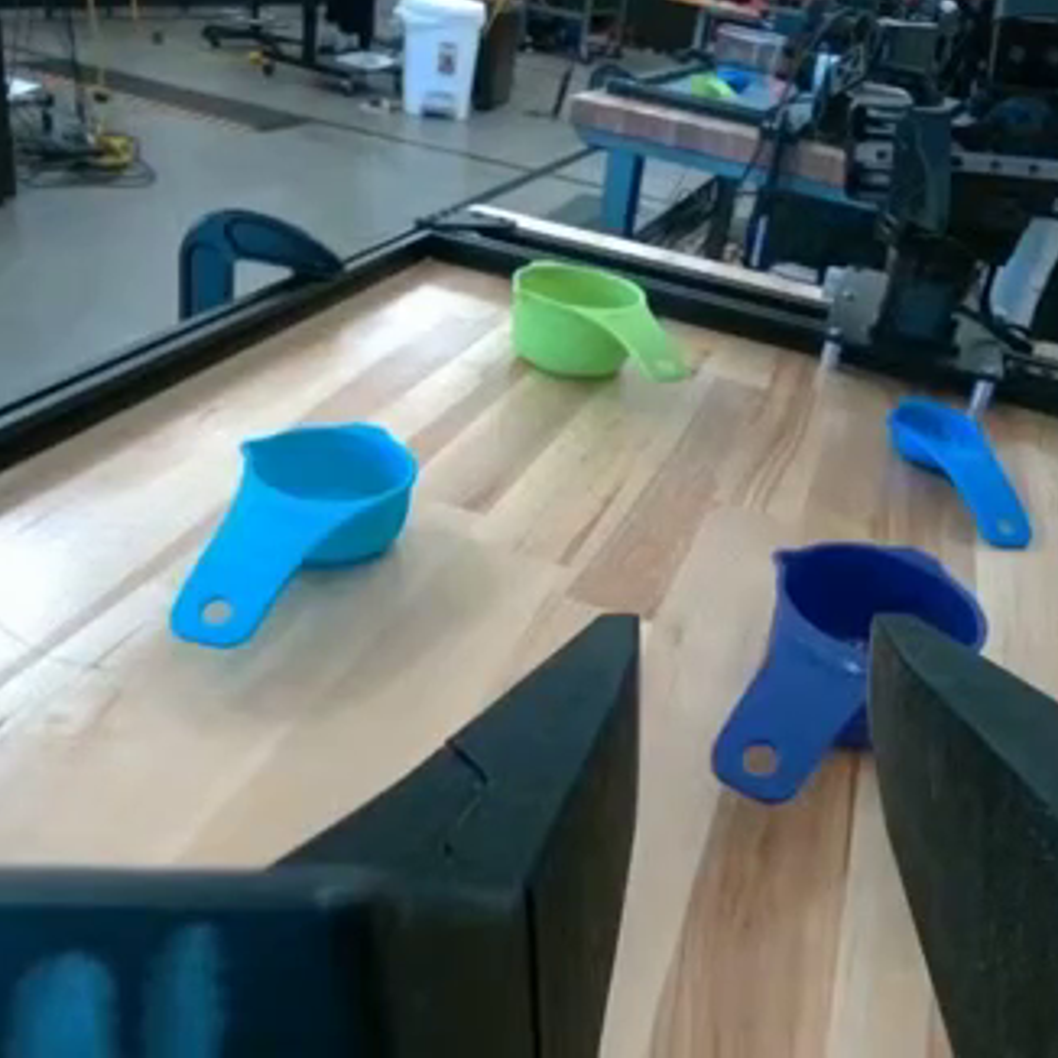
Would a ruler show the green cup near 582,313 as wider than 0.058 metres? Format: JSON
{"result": true}
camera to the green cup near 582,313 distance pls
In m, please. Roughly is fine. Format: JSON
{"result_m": 0.61}
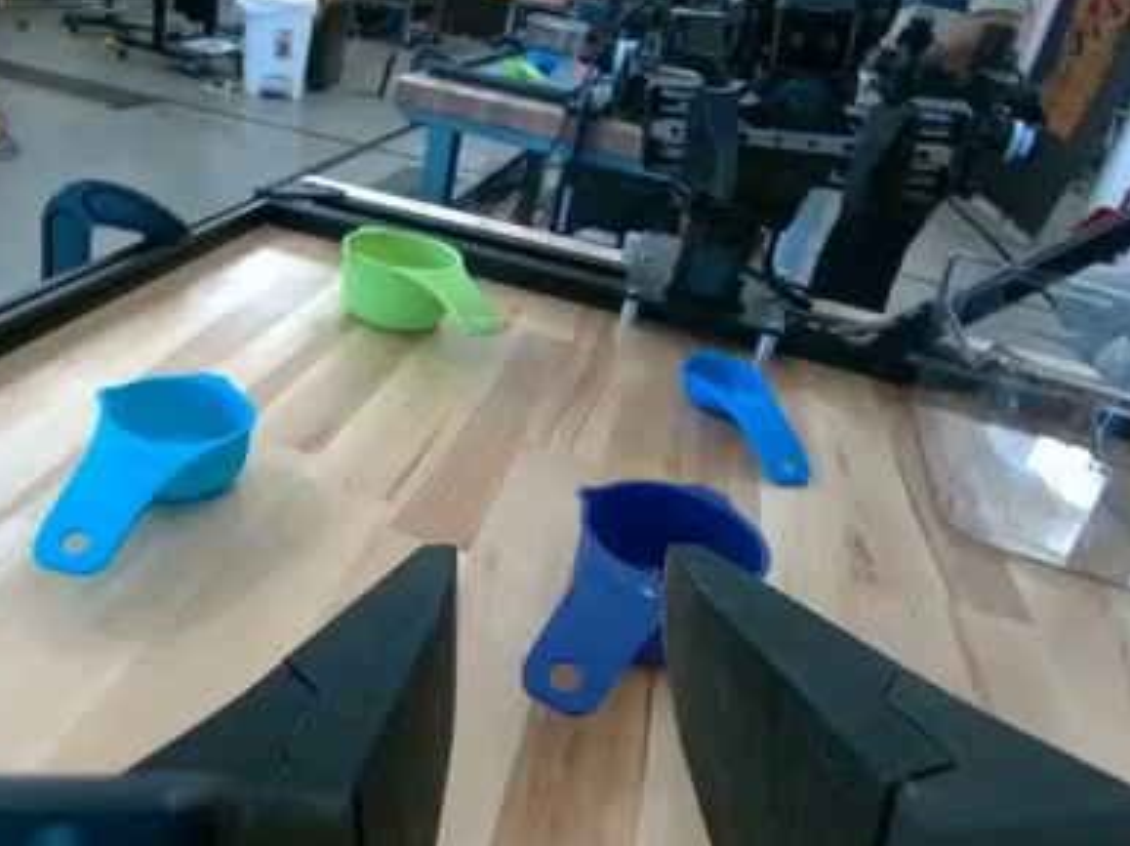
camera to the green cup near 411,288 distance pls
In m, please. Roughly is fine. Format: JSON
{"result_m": 0.61}
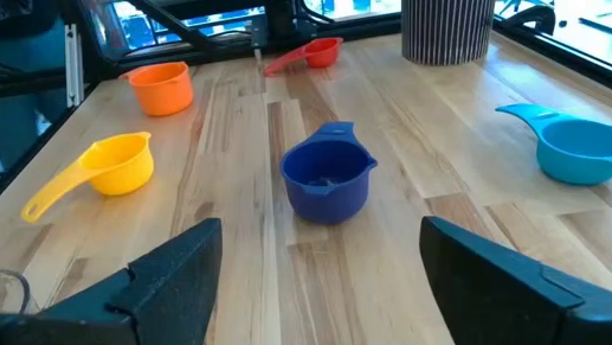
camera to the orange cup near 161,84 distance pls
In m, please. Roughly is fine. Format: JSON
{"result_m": 0.53}
